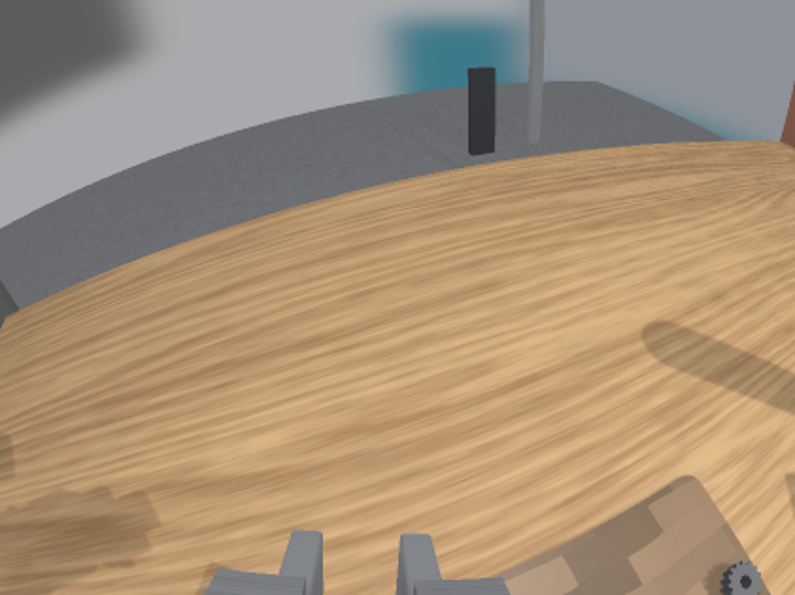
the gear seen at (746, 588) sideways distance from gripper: 22.4 centimeters right
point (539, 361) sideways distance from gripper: 13.0 centimeters right
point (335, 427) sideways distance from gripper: 2.1 centimeters left
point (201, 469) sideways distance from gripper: 11.4 centimeters left
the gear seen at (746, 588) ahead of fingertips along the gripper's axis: 5.1 centimeters
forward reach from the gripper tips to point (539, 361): 21.7 centimeters
